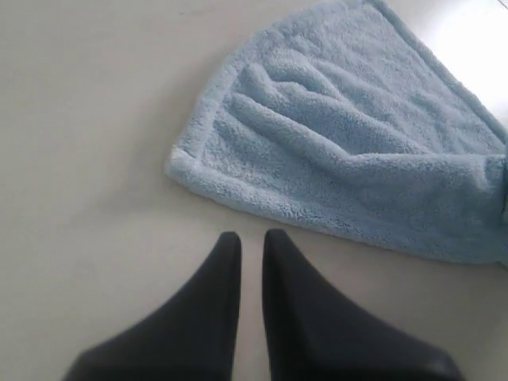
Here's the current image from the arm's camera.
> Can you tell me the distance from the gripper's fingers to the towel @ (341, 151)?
19.1 cm
